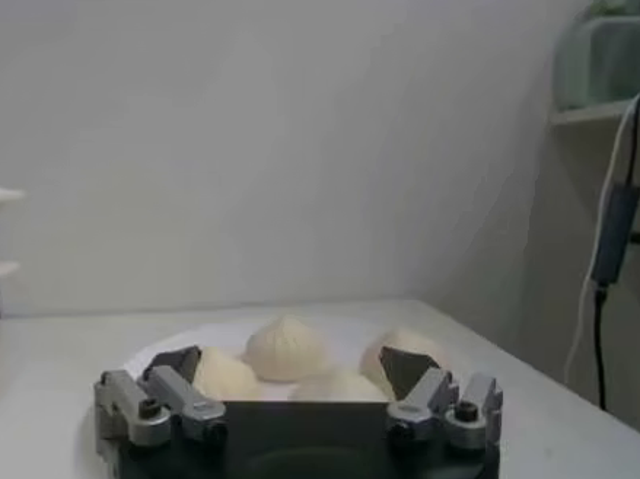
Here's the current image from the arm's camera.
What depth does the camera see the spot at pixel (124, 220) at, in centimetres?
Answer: 65.7 cm
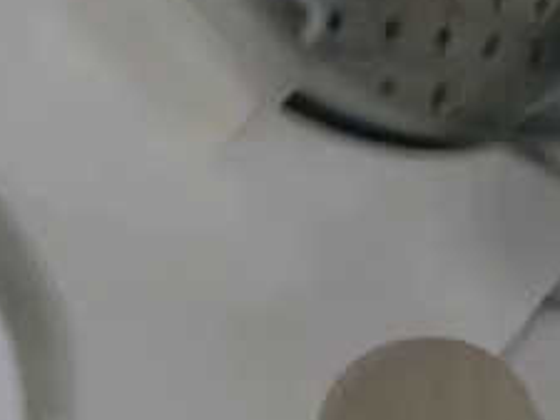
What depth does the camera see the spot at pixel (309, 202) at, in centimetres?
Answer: 49.7 cm
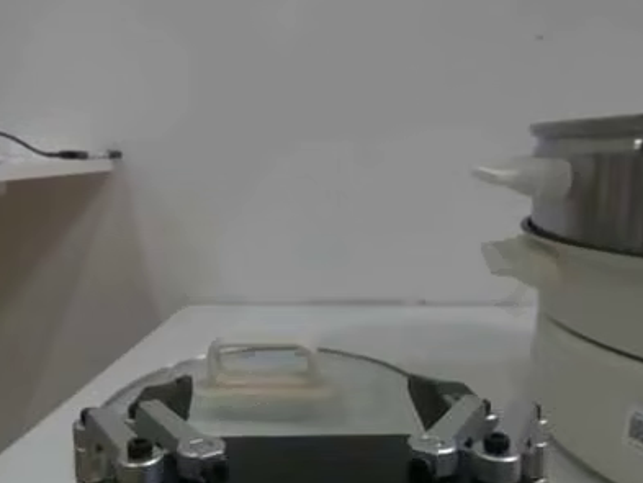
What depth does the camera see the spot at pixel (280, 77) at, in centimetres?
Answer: 71.2 cm
